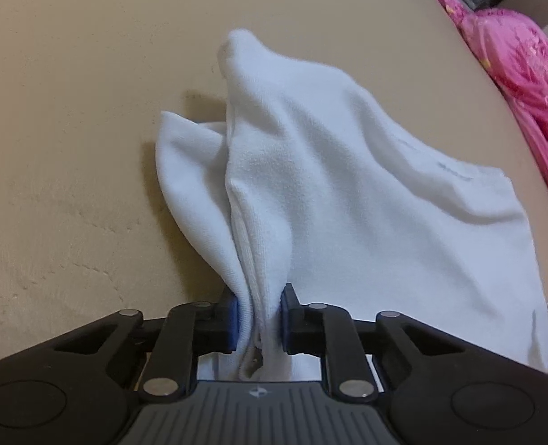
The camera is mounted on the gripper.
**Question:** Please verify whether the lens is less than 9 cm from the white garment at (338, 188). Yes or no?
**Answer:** no

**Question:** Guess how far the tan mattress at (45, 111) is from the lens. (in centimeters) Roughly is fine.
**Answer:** around 14 cm

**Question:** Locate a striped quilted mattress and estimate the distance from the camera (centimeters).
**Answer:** not found

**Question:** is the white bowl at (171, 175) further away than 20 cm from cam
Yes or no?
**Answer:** no white bowl visible

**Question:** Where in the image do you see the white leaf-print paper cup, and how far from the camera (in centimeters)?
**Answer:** not in view

